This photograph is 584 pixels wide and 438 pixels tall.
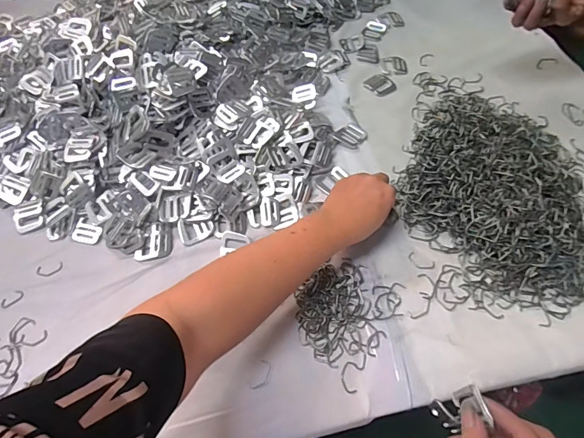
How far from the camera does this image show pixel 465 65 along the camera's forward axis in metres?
0.69

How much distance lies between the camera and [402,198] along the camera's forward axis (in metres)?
0.54

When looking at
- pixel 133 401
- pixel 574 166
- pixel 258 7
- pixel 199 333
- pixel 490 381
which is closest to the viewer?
pixel 133 401

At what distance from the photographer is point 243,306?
0.35m

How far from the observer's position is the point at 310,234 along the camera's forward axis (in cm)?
41.3

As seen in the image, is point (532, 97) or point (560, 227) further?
point (532, 97)

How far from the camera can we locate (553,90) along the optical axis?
2.151 ft

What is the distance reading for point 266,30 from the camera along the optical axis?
698 millimetres

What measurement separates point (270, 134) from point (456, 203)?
26.4cm

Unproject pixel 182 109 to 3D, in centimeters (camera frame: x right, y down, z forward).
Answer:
(-16.0, -15.9, 55.2)

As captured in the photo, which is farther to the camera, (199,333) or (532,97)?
(532,97)

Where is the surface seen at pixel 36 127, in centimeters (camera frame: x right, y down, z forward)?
(-39.1, -14.1, 56.7)

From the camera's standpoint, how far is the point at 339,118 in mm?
624

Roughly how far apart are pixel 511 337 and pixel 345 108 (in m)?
0.40

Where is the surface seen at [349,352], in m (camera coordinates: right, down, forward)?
(0.063, 0.149, 0.443)

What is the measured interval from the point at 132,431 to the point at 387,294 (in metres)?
0.33

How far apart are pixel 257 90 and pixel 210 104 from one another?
0.264 feet

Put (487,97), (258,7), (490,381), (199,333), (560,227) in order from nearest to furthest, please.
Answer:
(199,333), (490,381), (560,227), (487,97), (258,7)

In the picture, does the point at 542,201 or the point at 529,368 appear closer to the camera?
the point at 529,368

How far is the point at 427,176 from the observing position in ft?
1.74

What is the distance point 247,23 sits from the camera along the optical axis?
68.7 centimetres

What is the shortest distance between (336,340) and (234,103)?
35.7 cm

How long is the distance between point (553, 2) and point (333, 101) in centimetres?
31.7
